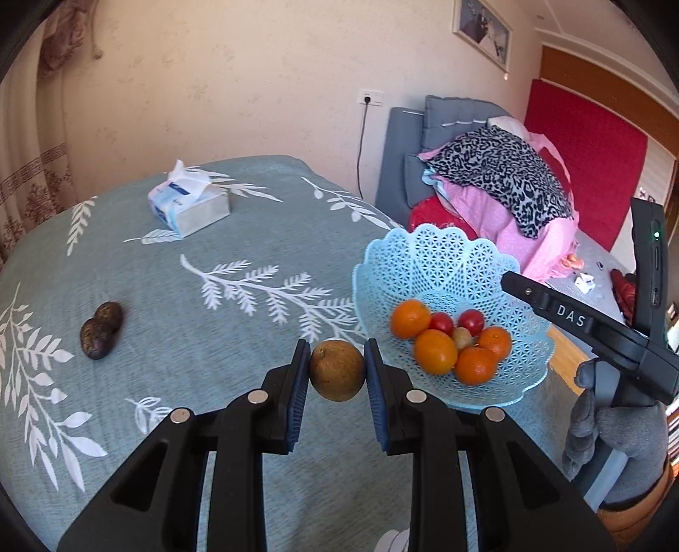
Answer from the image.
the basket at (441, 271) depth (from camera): 0.303 meters
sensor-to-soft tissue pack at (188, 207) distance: 0.311 meters
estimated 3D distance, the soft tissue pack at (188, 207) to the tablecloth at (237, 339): 0.211 meters
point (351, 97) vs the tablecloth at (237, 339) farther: Point (351, 97)
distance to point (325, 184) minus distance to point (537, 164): -0.557 meters
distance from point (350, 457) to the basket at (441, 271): 0.232 meters
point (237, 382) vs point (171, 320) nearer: Point (237, 382)
